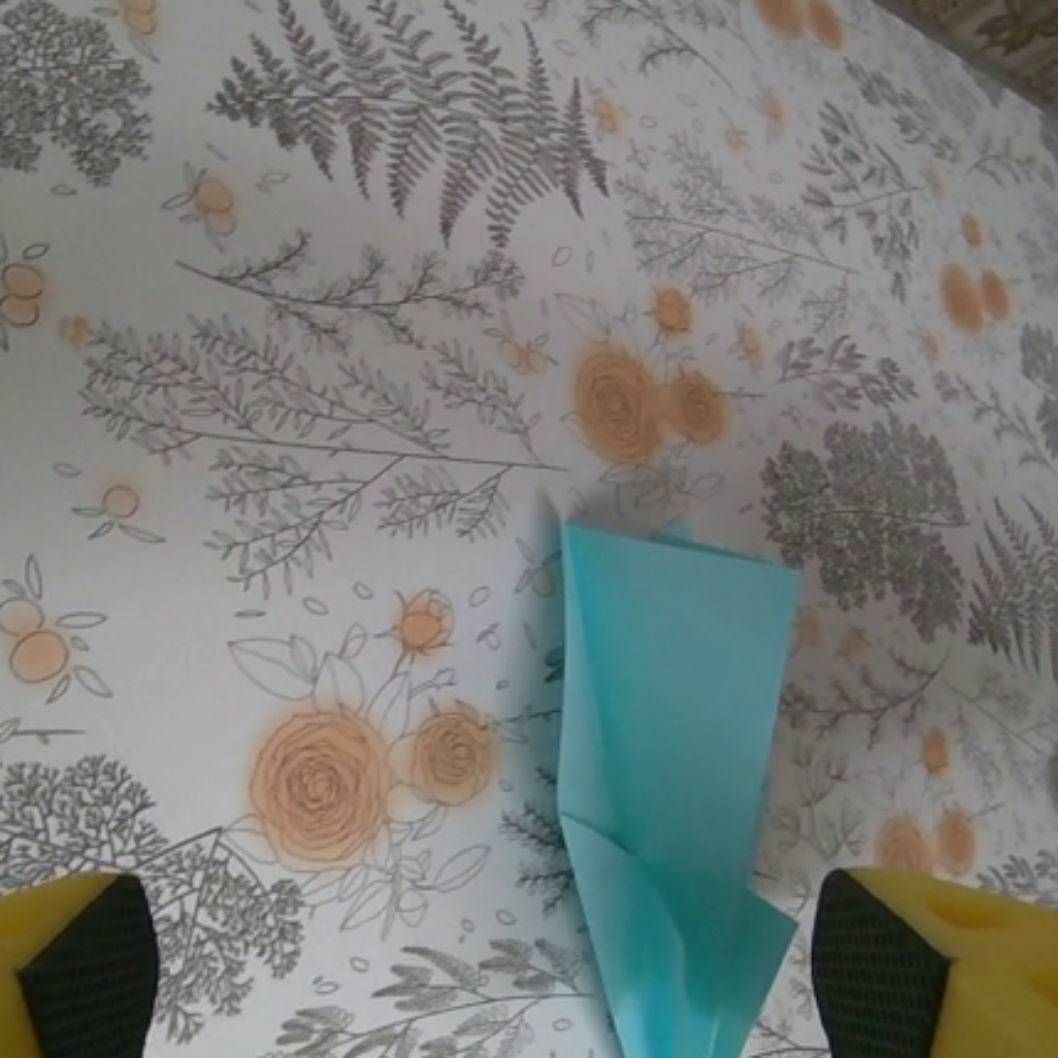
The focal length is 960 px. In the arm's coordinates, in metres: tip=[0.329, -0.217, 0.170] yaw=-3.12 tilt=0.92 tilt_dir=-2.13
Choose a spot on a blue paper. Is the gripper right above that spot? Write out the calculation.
Blue paper: at (679, 625)
Going straight down, the gripper lands at: (83, 876)
Gap right in the image ≈ 0.160 m
Gap up in the image ≈ 0.069 m
Image right, in the arm's axes = (cos(yaw), sin(yaw)) = (cos(-3.12), sin(-3.12)) = (-1.000, -0.022)
Image up, in the arm's axes = (-sin(yaw), cos(yaw)) = (0.022, -1.000)
Move = gap right × image right + gap up × image up = 0.160 × (-1.000, -0.022) + 0.069 × (0.022, -1.000) = (-0.158, -0.073) m
Target = tip + move = (0.329, -0.217) + (-0.158, -0.073) = (0.171, -0.290) m
Distance to move = √((-0.158)² + (-0.073)²) = 0.174 m
Lined up (within 0.02 m)? 0.174 ≥ 0.02, so no
